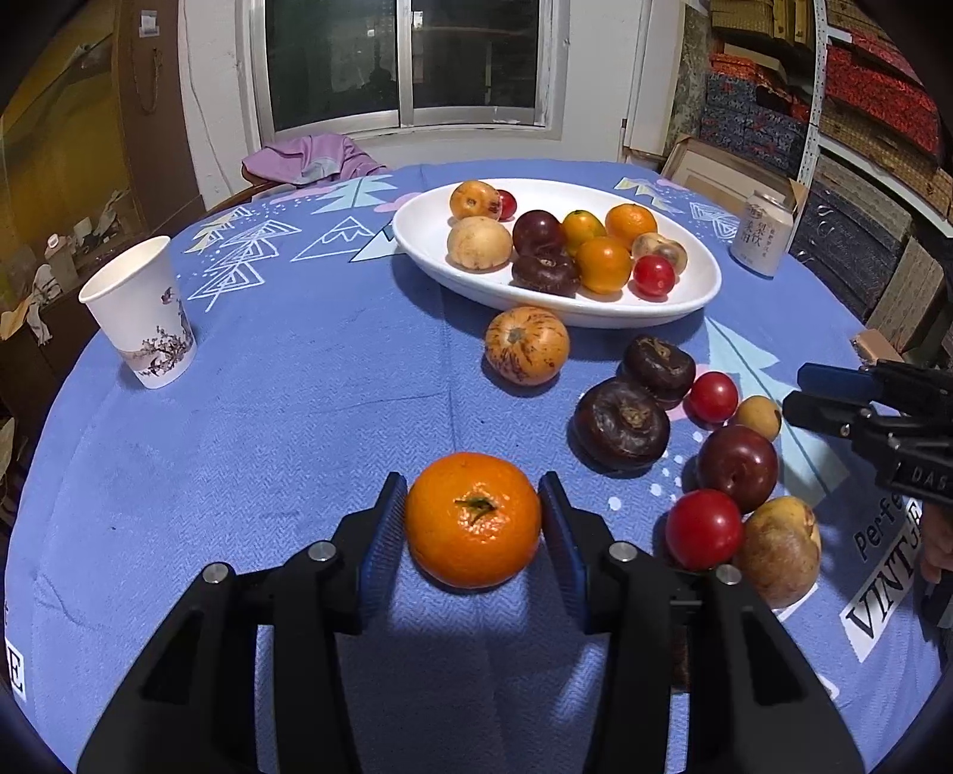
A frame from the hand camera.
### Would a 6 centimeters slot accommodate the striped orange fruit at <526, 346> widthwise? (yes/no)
Yes.

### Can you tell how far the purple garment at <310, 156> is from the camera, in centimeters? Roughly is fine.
80 centimeters.

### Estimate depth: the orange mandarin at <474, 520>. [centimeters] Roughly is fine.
10 centimeters.

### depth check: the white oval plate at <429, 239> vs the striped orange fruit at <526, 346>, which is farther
The white oval plate.

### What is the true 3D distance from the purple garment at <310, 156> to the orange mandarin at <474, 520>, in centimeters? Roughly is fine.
108 centimeters.

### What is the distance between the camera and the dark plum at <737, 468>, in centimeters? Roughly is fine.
12 centimeters.

